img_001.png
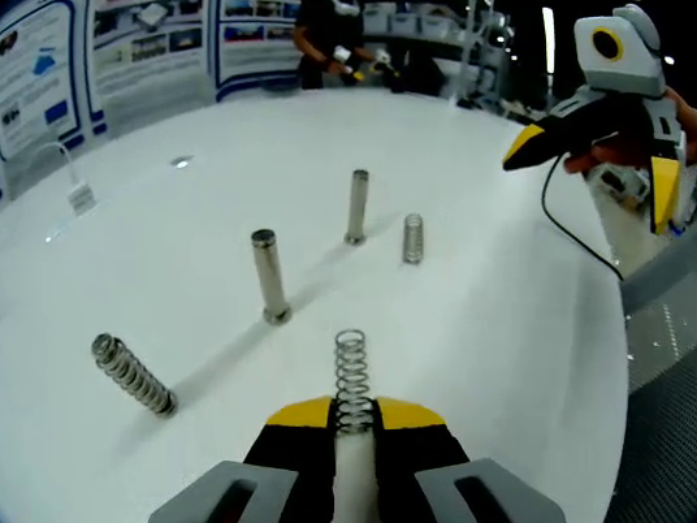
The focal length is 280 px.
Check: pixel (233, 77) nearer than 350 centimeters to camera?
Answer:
Yes.
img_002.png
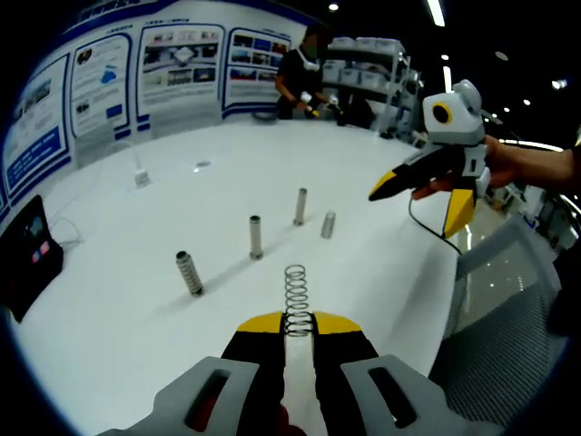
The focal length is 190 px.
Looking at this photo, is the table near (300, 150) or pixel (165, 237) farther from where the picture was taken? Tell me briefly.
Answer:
The table near (300, 150) lies farther out.
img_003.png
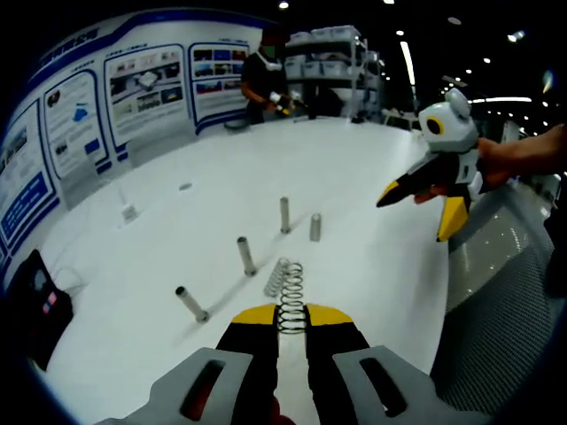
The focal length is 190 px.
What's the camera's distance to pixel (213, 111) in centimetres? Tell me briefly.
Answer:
Around 197.3 centimeters.
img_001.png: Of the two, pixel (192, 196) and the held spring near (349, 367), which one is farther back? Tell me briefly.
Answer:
Pixel (192, 196) lies farther out.
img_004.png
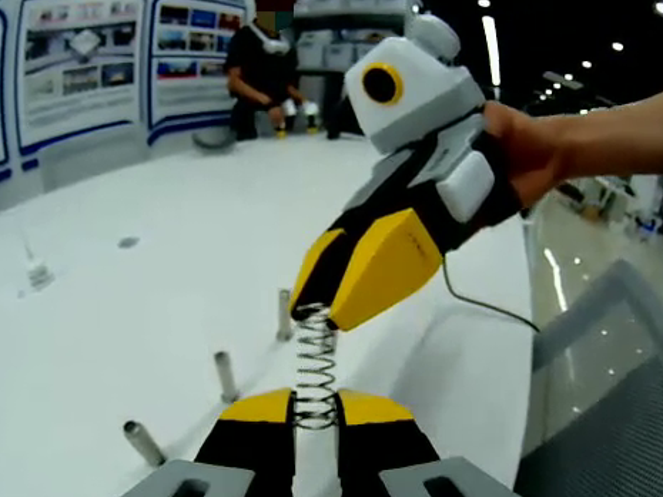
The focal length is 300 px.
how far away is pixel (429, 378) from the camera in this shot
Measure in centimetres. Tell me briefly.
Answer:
Around 26.7 centimeters.
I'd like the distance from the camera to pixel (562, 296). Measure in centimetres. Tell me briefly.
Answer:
Estimated at 165.6 centimeters.
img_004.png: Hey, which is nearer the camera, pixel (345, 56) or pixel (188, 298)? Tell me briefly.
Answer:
The nearer one is pixel (188, 298).
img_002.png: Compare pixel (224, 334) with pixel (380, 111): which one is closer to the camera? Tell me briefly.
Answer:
Pixel (224, 334) is in front.
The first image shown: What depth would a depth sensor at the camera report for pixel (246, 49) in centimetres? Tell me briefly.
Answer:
The camera is 161.8 centimeters from pixel (246, 49).
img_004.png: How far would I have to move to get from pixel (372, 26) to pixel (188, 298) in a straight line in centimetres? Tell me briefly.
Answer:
Best guess: 284.9 centimeters.
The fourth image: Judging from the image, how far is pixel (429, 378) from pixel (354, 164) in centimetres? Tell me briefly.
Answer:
It comes to 86.4 centimeters.
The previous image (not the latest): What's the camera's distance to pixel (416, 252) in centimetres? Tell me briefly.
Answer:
About 23.6 centimeters from the camera.
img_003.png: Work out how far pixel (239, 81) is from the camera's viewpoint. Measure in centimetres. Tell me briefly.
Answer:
I'd estimate 202.9 centimeters.
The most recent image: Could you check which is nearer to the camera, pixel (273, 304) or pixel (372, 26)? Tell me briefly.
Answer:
That's pixel (273, 304).
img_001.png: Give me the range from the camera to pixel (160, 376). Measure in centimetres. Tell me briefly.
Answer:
I'd say 11.6 centimeters.
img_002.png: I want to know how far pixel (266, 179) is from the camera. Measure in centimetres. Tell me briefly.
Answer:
I'd say 41.0 centimeters.
